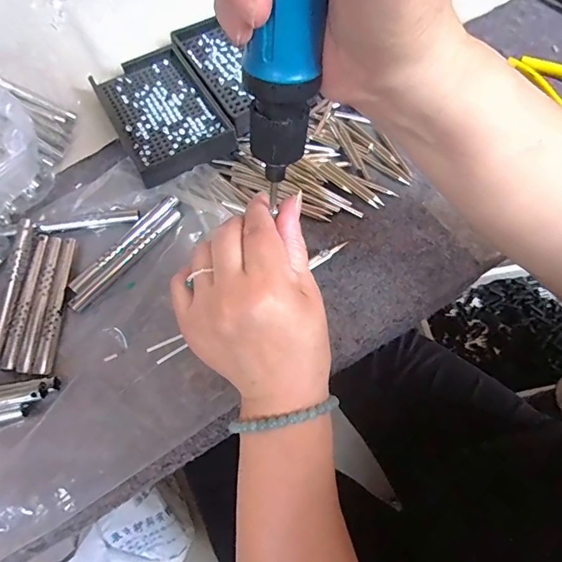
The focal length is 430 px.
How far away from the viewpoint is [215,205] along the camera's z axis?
1.144ft

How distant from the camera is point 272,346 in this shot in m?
0.213

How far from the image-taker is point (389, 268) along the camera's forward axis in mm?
338

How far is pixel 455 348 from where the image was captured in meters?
0.896

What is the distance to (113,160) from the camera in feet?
1.275

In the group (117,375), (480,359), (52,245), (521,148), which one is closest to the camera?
(521,148)

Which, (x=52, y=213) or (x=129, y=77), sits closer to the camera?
(x=52, y=213)

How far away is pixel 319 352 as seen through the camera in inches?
8.84

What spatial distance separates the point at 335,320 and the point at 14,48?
1.488ft

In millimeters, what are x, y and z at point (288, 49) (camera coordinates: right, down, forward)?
(3, -86, 158)

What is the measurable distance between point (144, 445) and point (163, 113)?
11.13 inches

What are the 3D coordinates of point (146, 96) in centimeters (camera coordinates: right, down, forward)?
(-12.5, -17.2, 39.8)

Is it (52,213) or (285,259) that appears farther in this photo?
(52,213)

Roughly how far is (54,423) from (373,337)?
231mm

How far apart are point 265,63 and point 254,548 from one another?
0.236m

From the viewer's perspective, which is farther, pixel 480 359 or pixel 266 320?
pixel 480 359

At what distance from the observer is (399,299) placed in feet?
1.071

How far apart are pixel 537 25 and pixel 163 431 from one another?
545 millimetres

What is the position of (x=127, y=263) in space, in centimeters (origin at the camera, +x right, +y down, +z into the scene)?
(-12.4, -1.4, 34.5)

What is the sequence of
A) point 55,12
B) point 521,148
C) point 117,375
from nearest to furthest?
point 521,148 < point 117,375 < point 55,12

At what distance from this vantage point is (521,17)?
461mm

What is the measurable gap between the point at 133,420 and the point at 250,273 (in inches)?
5.93

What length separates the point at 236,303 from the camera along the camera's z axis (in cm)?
20.6
